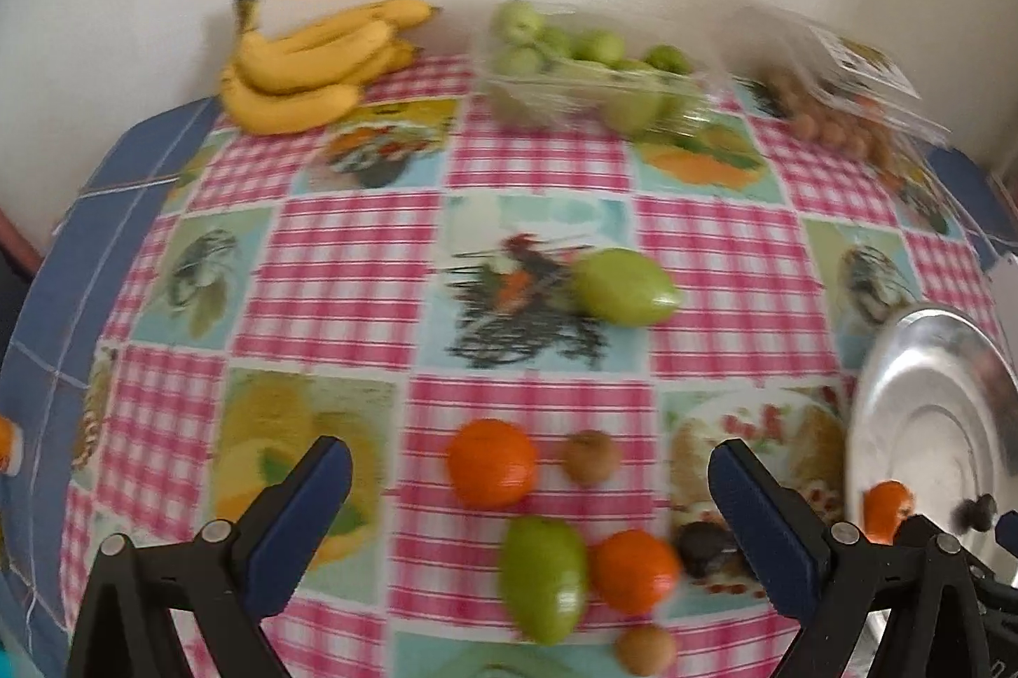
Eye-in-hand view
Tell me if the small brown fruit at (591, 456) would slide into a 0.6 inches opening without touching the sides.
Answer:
no
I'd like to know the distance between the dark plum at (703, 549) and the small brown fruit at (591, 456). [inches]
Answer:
2.6 inches
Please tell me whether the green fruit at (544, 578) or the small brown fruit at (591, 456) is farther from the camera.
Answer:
the small brown fruit
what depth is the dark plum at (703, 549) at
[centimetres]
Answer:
15.4 centimetres
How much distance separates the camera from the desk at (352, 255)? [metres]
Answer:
0.254 metres
